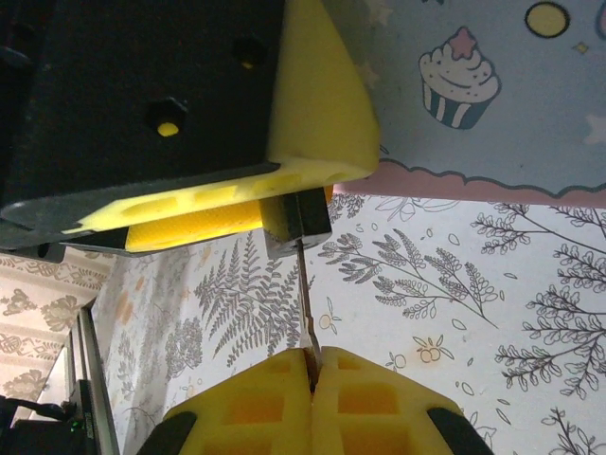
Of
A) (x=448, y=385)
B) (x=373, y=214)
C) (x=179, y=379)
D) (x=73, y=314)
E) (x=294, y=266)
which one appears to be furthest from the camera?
(x=73, y=314)

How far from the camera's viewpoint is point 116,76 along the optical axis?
2.01 inches

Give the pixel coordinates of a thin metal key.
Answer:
(305, 295)

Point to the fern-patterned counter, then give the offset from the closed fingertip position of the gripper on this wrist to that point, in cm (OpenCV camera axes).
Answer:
(454,285), offset (6.1, -1.1, 6.1)

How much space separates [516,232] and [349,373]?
0.103 m

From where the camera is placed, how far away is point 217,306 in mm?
296

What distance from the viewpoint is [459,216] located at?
0.539 feet

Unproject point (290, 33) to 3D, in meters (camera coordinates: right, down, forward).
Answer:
(-0.003, -0.032, 0.061)

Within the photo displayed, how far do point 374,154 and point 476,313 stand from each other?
0.092m

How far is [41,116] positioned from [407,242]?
0.520 feet

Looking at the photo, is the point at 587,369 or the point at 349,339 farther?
the point at 349,339

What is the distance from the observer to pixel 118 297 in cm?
51.1

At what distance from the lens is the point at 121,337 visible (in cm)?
44.1

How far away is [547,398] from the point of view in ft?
0.383

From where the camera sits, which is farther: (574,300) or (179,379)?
(179,379)

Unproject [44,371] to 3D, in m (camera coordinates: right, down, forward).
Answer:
(-0.467, 0.256, 0.651)

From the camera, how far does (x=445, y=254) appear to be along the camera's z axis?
16.3 cm

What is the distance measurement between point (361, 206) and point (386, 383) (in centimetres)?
15.0

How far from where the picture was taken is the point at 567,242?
0.423ft
